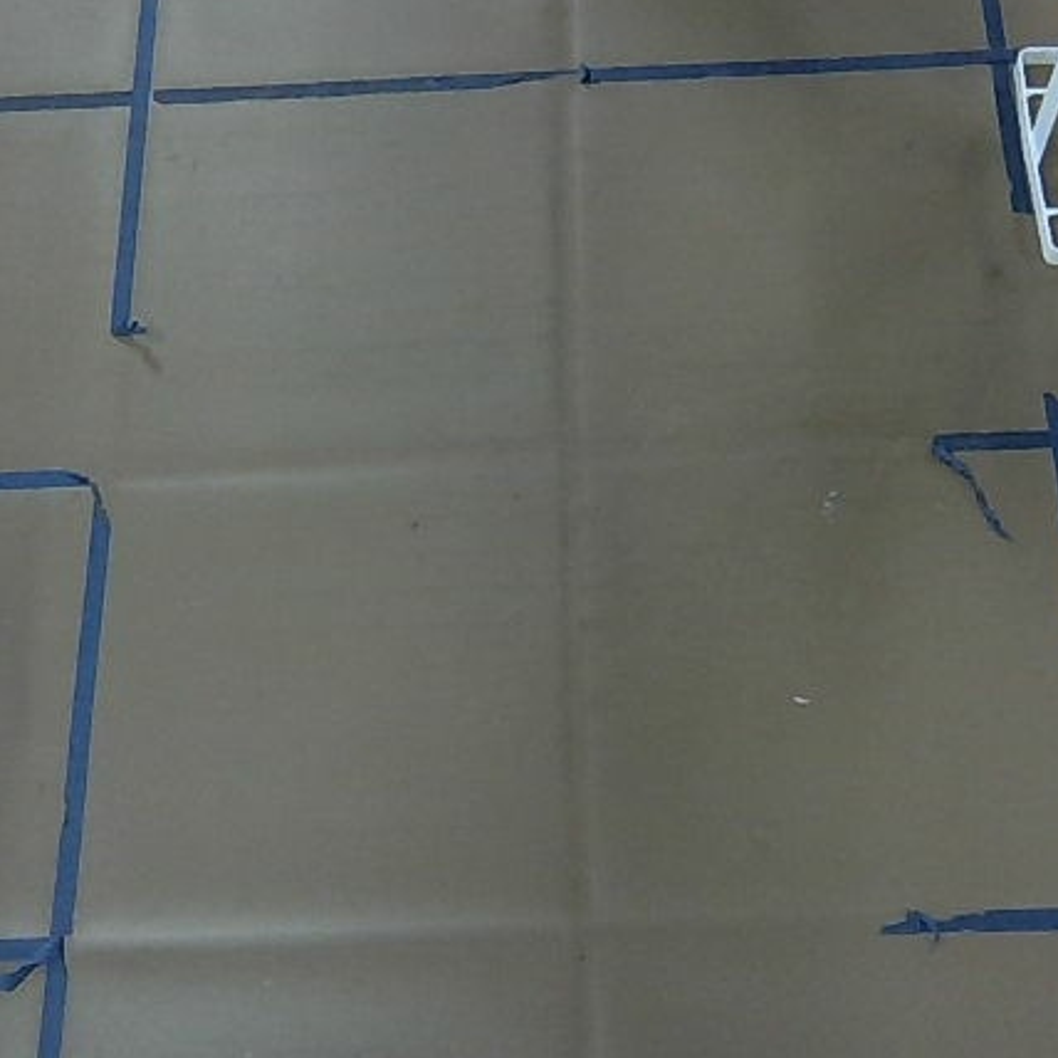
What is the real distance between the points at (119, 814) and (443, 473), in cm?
23.1
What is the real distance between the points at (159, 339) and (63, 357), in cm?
5.2
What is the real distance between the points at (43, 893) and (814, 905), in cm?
35.7
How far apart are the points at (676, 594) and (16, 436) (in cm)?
35.6
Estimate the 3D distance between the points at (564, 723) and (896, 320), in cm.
27.8
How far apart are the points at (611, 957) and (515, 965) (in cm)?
4.4
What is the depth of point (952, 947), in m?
0.775
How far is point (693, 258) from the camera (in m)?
0.935
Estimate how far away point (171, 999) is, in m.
0.783
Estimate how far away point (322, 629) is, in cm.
85.7
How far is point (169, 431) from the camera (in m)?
0.906
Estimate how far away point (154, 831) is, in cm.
81.8
